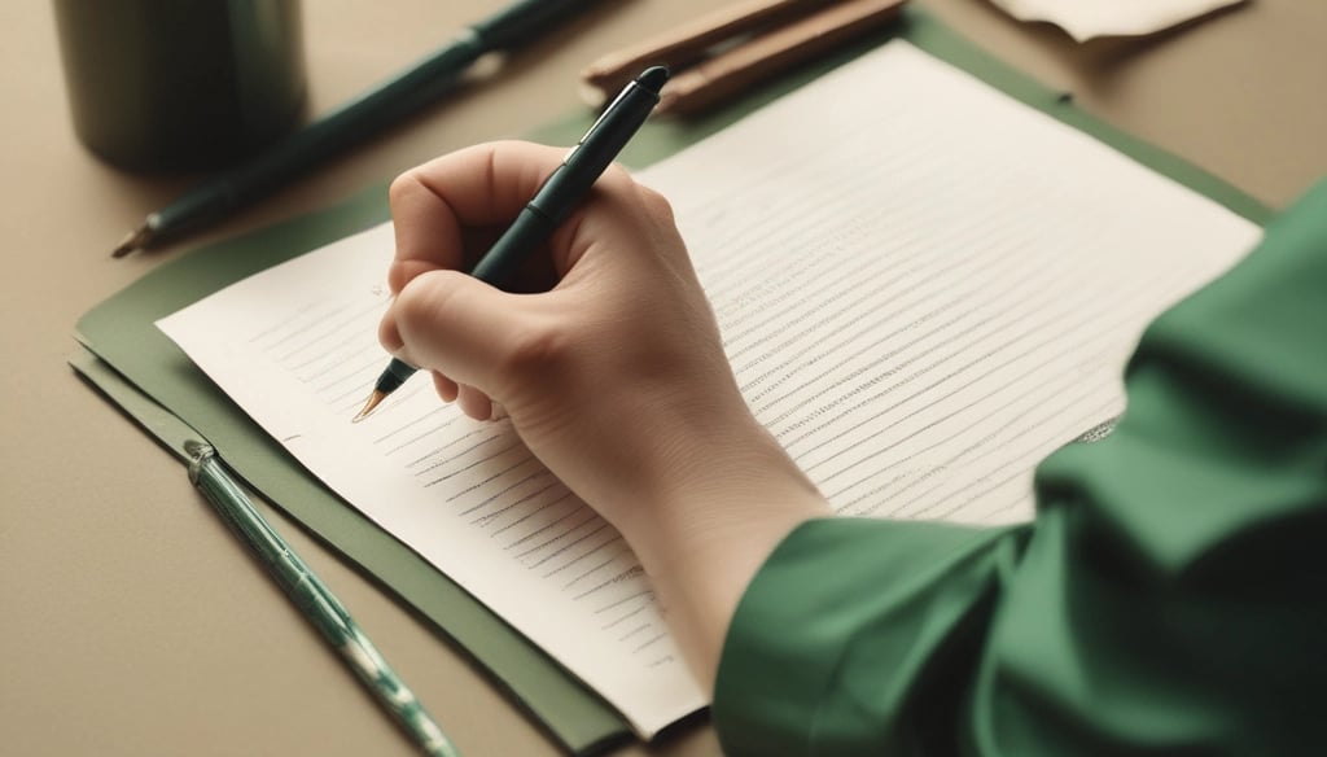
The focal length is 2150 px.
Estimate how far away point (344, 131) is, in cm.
68.5
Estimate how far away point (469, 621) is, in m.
0.553
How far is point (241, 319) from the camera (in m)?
0.627
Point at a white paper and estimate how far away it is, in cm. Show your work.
Pixel: (828, 328)
Edges: (319, 472), (1251, 224)
Apparent size = sqrt((1251 - 319)^2 + (472 - 224)^2) = 964 px
Real size ≈ 28.3 cm
Depth = focal length * real size / apparent size = 2150 * 28.3 / 964 = 63.1 cm
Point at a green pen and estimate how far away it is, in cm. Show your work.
Pixel: (314, 599)
Edges: (183, 445), (446, 756)
Apparent size = sqrt((446 - 183)^2 + (756 - 445)^2) = 407 px
Real size ≈ 10.4 cm
Depth = focal length * real size / apparent size = 2150 * 10.4 / 407 = 54.9 cm
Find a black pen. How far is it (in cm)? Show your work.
Pixel: (552, 200)
Edges: (358, 420), (666, 69)
Apparent size = sqrt((666 - 358)^2 + (420 - 69)^2) = 467 px
Real size ≈ 12.7 cm
Depth = focal length * real size / apparent size = 2150 * 12.7 / 467 = 58.5 cm
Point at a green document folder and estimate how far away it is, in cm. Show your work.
Pixel: (363, 538)
Edges: (232, 464), (1134, 139)
Apparent size = sqrt((1134 - 232)^2 + (464 - 139)^2) = 959 px
Real size ≈ 27.0 cm
Depth = focal length * real size / apparent size = 2150 * 27.0 / 959 = 60.5 cm
